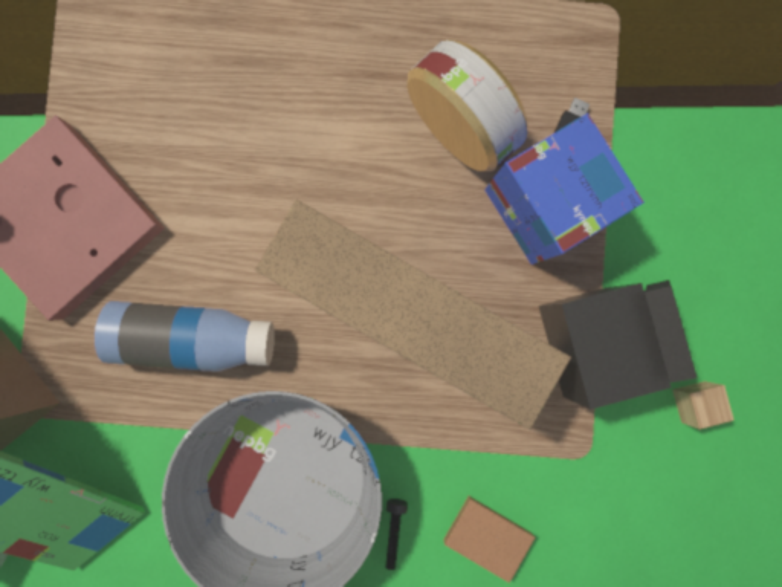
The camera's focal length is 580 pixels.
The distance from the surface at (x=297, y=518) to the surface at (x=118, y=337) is 174 millimeters.
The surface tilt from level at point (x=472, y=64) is 13°.
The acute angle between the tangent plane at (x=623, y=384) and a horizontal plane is 0°.
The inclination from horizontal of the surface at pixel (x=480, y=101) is 13°.
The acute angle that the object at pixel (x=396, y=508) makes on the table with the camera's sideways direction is 84°.
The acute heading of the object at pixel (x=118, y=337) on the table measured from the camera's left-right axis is 4°.
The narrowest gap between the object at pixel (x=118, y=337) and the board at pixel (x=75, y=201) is 21 millimeters.
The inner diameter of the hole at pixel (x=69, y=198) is 20 millimeters.
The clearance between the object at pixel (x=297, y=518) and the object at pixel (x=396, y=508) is 16 millimeters.
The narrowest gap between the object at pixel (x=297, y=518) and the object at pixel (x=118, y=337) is 20 millimeters.
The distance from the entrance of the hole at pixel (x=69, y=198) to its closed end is 5 millimeters.
